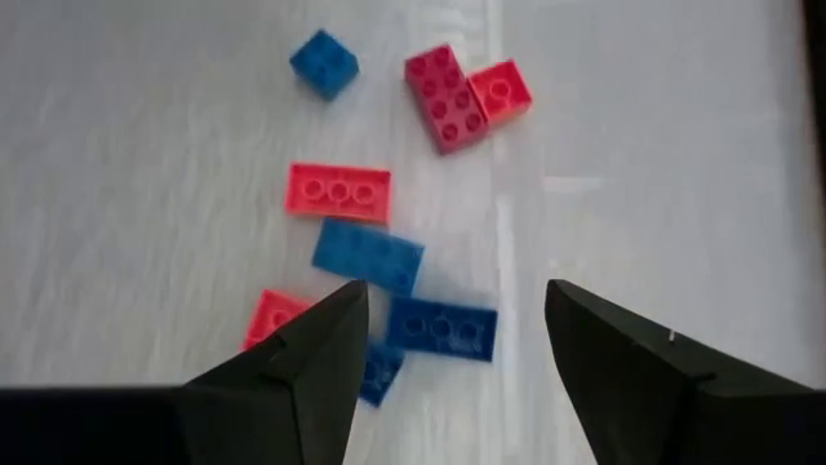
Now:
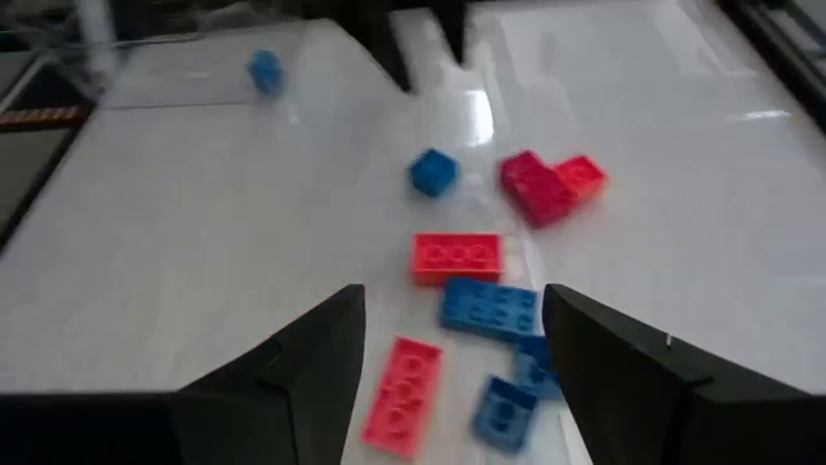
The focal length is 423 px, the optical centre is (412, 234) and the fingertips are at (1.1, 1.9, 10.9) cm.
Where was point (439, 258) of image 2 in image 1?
[318, 197]
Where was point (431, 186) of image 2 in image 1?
[321, 85]
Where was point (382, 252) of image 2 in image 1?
[257, 168]
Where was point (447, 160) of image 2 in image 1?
[340, 50]
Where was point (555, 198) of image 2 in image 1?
[466, 122]
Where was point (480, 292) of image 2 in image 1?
[362, 237]
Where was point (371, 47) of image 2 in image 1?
out of view
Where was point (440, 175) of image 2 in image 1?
[331, 72]
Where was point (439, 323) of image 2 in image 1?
[314, 267]
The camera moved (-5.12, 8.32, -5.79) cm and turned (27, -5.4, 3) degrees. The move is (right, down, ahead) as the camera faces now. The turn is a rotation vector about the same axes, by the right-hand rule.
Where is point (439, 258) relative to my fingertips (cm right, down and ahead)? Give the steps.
In image 1: (318, 197)
Lens distortion: small
Corrected for the turn = (318, 197) rotated by (-27, 5.4, -3) degrees = (358, 408)
Shift in y = 408 − 258 = 150 px
Pixels from centre = 408 − 234 = 174 px
Depth = (focal length × move down − pixels from centre × move ahead) / shift = (423 × 8.32 − 174 × (-5.79)) / 150 = (3519.36 − (-1007.46)) / 150 = 4526.82 / 150 = 30.2 cm
Right of the camera = (x − centre x) × depth / focal length = (439 − 412) × 30.2 / 423 = 1.9 cm
Down from the camera = (y − centre y) × depth / focal length = (258 − 234) × 30.2 / 423 = 1.7 cm
From the fingertips = (right, down, depth) − fingertips = (1.9, 1.7, 30.2) − (1.1, 1.9, 10.9) = (0.8, -0.2, 19.3) cm
If I closed now, would that point be between the fingertips? no
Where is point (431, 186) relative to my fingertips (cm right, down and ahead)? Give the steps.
In image 1: (321, 85)
Lens distortion: small
Corrected for the turn = (321, 85) rotated by (-27, 5.4, -3) degrees = (364, 295)
Shift in y = 295 − 186 = 109 px
Pixels from centre = 295 − 234 = 61 px
Depth = (focal length × move down − pixels from centre × move ahead) / shift = (423 × 8.32 − 61 × (-5.79)) / 109 = (3519.36 − (-353.19)) / 109 = 3872.55 / 109 = 35.5 cm
Right of the camera = (x − centre x) × depth / focal length = (431 − 412) × 35.5 / 423 = 1.6 cm
Down from the camera = (y − centre y) × depth / focal length = (186 − 234) × 35.5 / 423 = -4.0 cm
From the fingertips = (right, down, depth) − fingertips = (1.6, -4.0, 35.5) − (1.1, 1.9, 10.9) = (0.5, -5.9, 24.6) cm
If I closed now, would that point be between the fingertips? no
